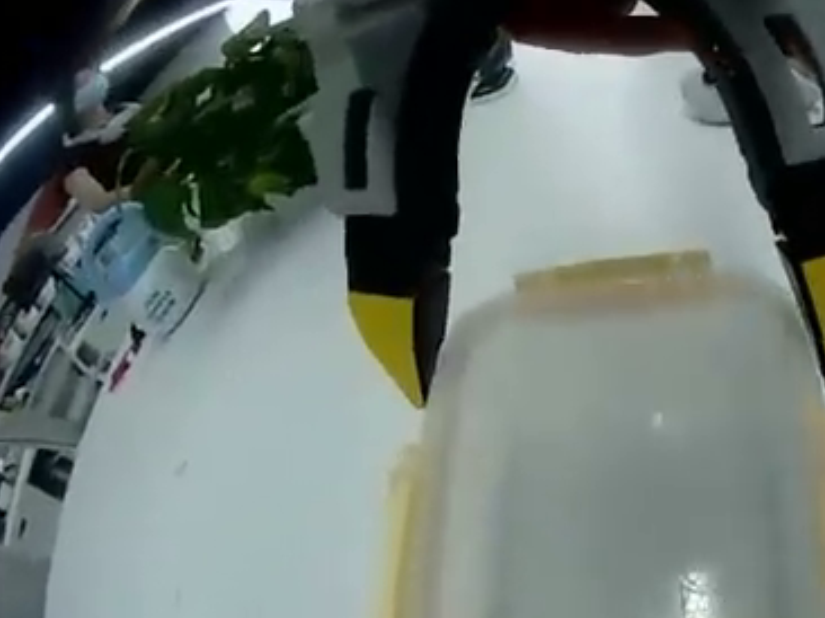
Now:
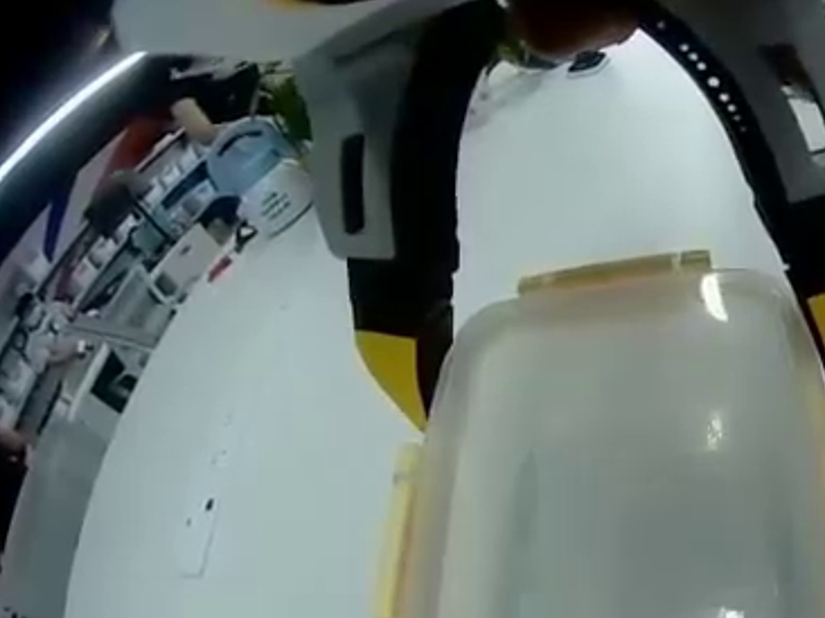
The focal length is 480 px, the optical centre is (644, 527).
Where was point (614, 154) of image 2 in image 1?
[530, 239]
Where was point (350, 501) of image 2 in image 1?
out of view
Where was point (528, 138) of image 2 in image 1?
hidden
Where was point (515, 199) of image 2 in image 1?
hidden
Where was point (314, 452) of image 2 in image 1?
out of view
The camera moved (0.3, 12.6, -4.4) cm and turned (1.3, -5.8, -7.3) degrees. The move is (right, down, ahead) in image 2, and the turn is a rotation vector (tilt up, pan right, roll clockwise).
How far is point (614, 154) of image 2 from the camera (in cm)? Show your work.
Same point in image 1: (530, 239)
Lens distortion: too large to triangulate
Depth ≈ 29.9 cm
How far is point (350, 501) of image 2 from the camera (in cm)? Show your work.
Same point in image 1: out of view, so can't triangulate
Depth ≈ 21.1 cm
